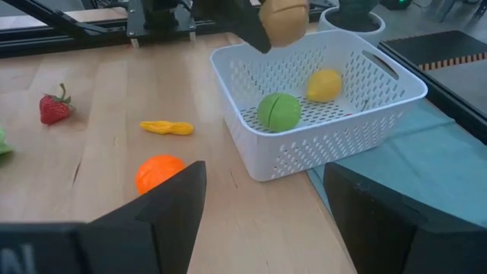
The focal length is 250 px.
**Question:** If this image were displayed mirrored, would the lemon seen at <325, 79> show up on the left or right half?
A: right
B: left
**Answer:** B

**Question:** In a left-right mirrored copy of this photo, which side shows the lemon seen at <325, 79>, left or right?
A: left
B: right
**Answer:** A

